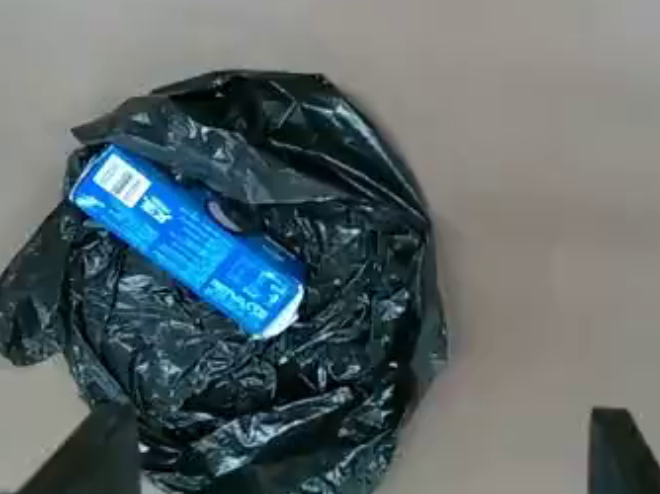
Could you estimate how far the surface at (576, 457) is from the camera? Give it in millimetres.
686mm.
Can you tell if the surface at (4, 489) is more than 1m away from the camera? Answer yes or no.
No.
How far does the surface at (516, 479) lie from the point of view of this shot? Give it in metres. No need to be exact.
0.70m.
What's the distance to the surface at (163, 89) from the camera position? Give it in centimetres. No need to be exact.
60cm.
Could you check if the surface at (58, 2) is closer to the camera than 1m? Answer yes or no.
Yes.
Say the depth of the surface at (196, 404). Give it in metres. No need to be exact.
0.68m.
